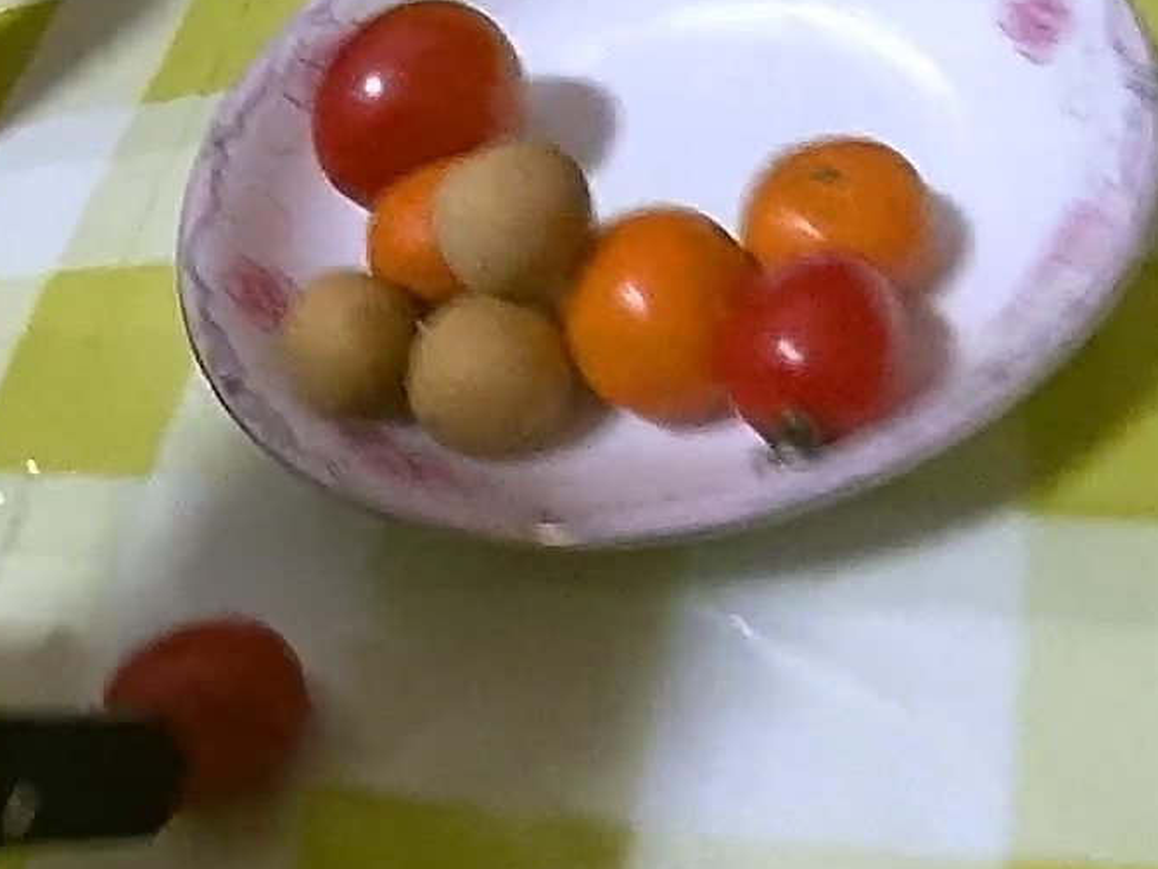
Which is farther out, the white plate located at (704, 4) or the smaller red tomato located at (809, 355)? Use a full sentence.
Checking the white plate located at (704, 4) against the smaller red tomato located at (809, 355), the farther from the camera turns out to be the white plate.
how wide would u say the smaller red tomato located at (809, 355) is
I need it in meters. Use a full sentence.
The width across the smaller red tomato located at (809, 355) works out to 0.028 m.
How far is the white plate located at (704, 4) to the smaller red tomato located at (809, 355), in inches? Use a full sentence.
In the real scene, the white plate located at (704, 4) and the smaller red tomato located at (809, 355) are separated by 4.9 in, point to point.
